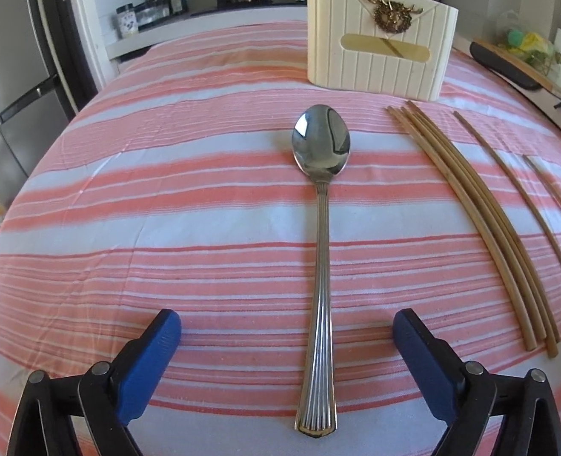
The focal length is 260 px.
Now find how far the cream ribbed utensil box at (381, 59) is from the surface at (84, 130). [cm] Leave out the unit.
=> 35.1
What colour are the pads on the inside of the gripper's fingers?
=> The pads are blue.
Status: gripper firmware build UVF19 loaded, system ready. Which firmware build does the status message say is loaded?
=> The loaded firmware build is UVF19.
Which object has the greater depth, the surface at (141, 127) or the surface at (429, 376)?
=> surface at (141, 127)
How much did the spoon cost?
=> I can't tell the spoon's price from the photo.
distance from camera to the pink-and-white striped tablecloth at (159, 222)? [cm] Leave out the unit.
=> 14.7
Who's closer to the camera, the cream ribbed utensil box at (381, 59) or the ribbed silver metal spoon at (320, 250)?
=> ribbed silver metal spoon
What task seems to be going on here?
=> The gripper seems to be getting ready to pick up the spoon lying on the table.
